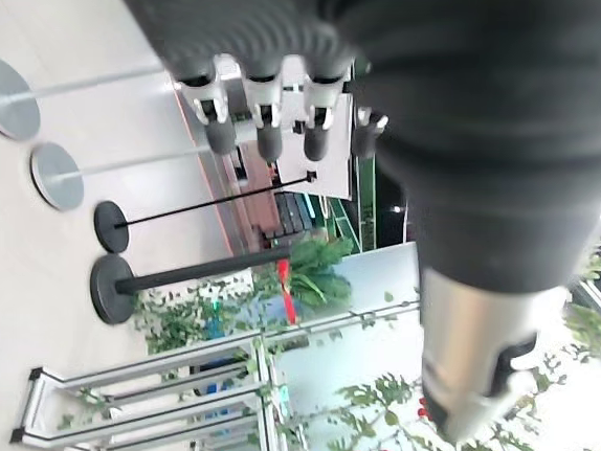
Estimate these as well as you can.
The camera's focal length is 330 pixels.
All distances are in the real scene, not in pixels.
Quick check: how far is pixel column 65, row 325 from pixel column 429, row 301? 1225 mm
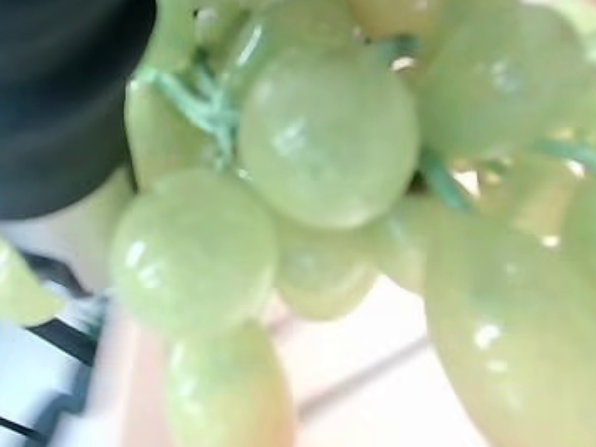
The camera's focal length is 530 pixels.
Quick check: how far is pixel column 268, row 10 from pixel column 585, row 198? 61 mm
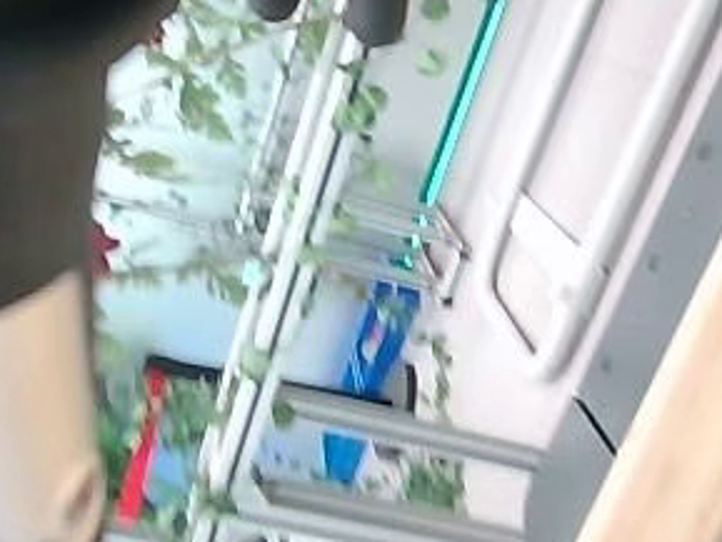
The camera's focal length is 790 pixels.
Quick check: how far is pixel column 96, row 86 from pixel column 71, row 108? 3 mm
